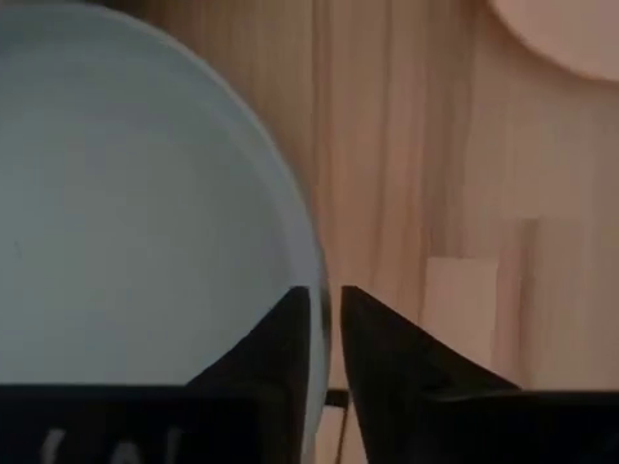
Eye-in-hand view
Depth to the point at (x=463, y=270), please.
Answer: 263 mm.
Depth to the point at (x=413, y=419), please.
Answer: 62 mm.
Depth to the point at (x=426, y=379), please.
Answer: 61 mm.
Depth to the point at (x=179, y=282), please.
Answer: 137 mm.
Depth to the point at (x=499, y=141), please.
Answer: 255 mm.
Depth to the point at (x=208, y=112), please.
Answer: 130 mm.
